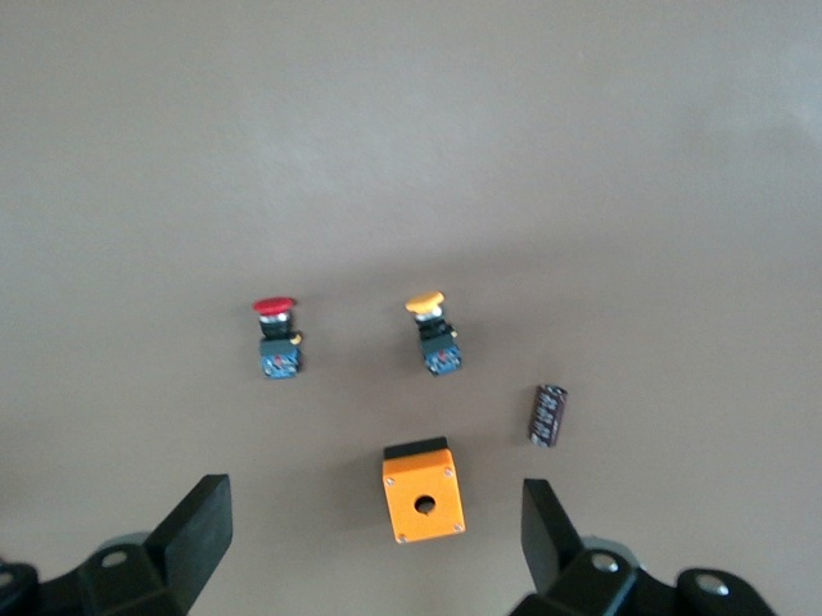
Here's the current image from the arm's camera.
Input: Vertically, in the tool's frame, how far is it from the tool tip's line to the red-capped button?
Output: Looking through the wrist camera, the vertical separation between the gripper's forward line and the red-capped button is 24 millimeters up.
Input: Which way must you shift to be aligned with the red-capped button: left or right?
Output: In this image, the red-capped button sits on the gripper's left.
Input: Tell me the sideways distance I'd have to cover to line up with the orange box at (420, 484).
Output: I need to move sideways to line up with the orange box, and the move is 20 millimeters right.
